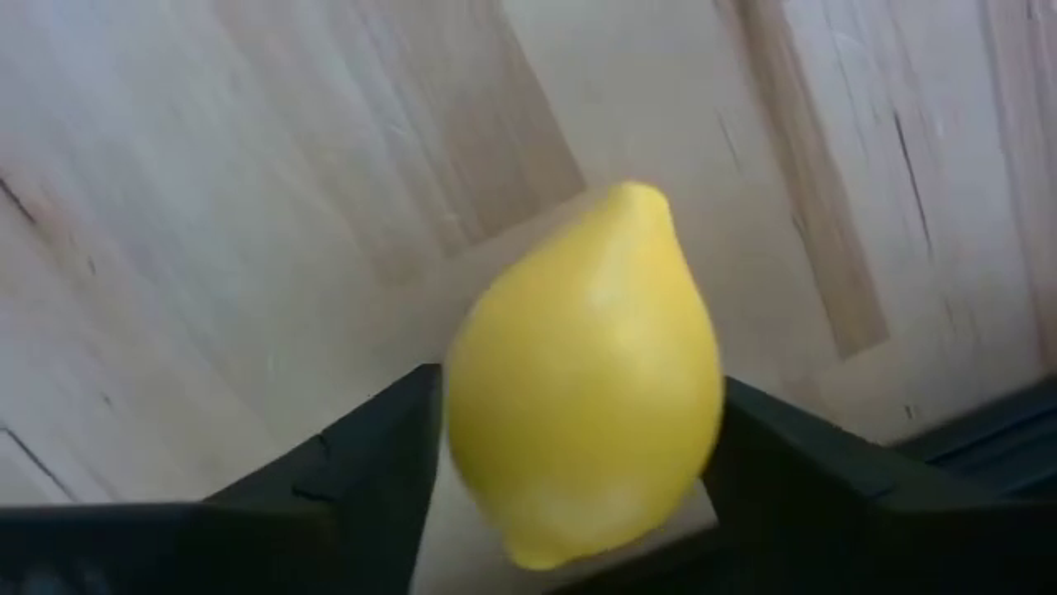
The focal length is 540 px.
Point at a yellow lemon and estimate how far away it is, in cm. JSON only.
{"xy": [582, 397], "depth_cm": 7.6}
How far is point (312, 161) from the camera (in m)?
0.098
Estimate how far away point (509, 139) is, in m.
0.098
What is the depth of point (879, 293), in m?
0.108
